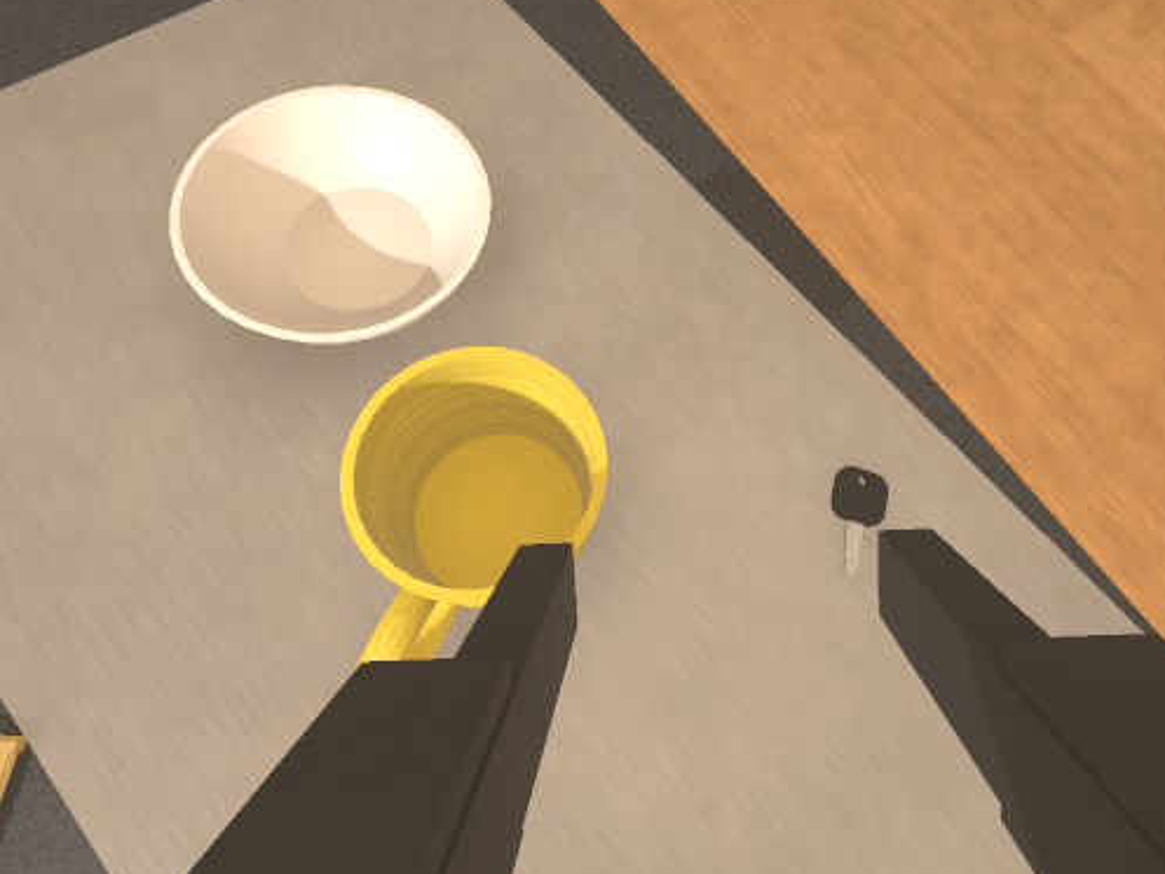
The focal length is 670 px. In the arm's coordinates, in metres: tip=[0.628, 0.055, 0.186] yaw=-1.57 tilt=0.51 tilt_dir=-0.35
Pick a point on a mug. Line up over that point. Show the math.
Mug: pixel (465, 483)
Where the gripper would land: (663, 594)
Offset right in the image ~ -0.073 m
Offset up in the image ~ 0.040 m
Image right, in the arm's axes = (cos(yaw), sin(yaw)) = (cos(-1.57), sin(-1.57)) = (0.001, -1.000)
Image up, in the arm's axes = (-sin(yaw), cos(yaw)) = (1.000, 0.001)
Move = offset right * image right + offset up * image up = -0.073 * (0.001, -1.000) + 0.040 * (1.000, 0.001) = (0.040, 0.073) m
New position = tip + move = (0.628, 0.055) + (0.040, 0.073) = (0.668, 0.128) m
Distance to move = sqrt(0.040**2 + 0.073**2) = 0.083 m
Lined up already (within 0.02 m)? 0.083 >= 0.02, so no
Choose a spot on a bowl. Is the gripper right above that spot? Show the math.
Bowl: pixel (331, 214)
Where the gripper would land: (663, 594)
Offset right in the image ~ -0.133 m
Offset up in the image ~ 0.153 m
Image right, in the arm's axes = (cos(yaw), sin(yaw)) = (cos(-1.57), sin(-1.57)) = (0.001, -1.000)
Image up, in the arm's axes = (-sin(yaw), cos(yaw)) = (1.000, 0.001)
Move = offset right * image right + offset up * image up = -0.133 * (0.001, -1.000) + 0.153 * (1.000, 0.001) = (0.153, 0.133) m
New position = tip + move = (0.628, 0.055) + (0.153, 0.133) = (0.781, 0.188) m
Distance to move = sqrt(0.153**2 + 0.133**2) = 0.203 m
Lined up (within 0.02 m)? 0.203 >= 0.02, so no
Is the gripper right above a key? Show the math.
Key: pixel (856, 507)
Where the gripper would land: (663, 594)
Offset right in the image ~ 0.078 m
Offset up in the image ~ 0.030 m
Image right, in the arm's axes = (cos(yaw), sin(yaw)) = (cos(-1.57), sin(-1.57)) = (0.001, -1.000)
Image up, in the arm's axes = (-sin(yaw), cos(yaw)) = (1.000, 0.001)
Move = offset right * image right + offset up * image up = 0.078 * (0.001, -1.000) + 0.030 * (1.000, 0.001) = (0.030, -0.078) m
New position = tip + move = (0.628, 0.055) + (0.030, -0.078) = (0.658, -0.023) m
Distance to move = sqrt(0.030**2 + (-0.078)**2) = 0.084 m
Lined up (within 0.02 m)? 0.084 >= 0.02, so no
